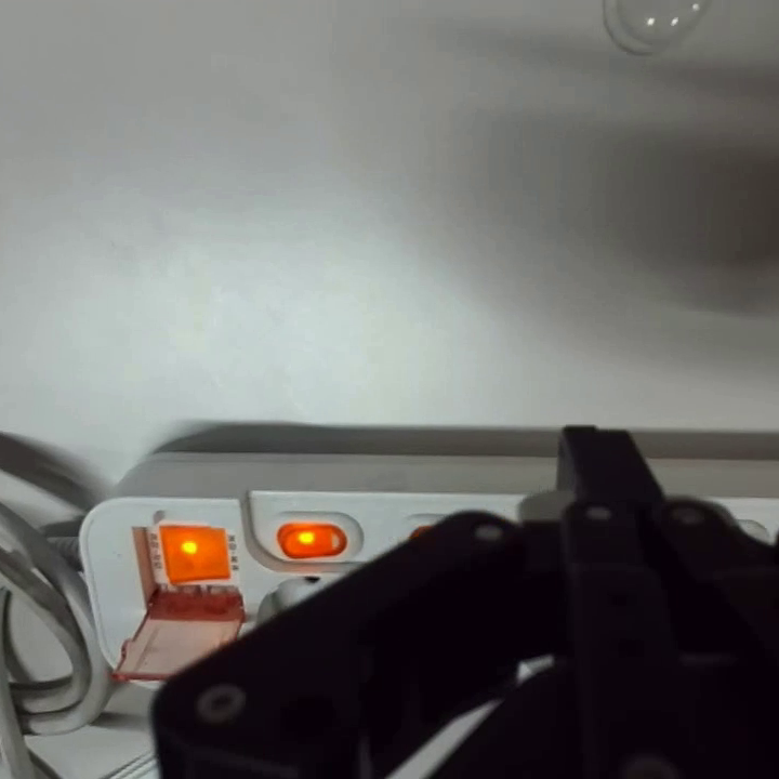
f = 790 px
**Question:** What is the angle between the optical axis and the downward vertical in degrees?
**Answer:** 22

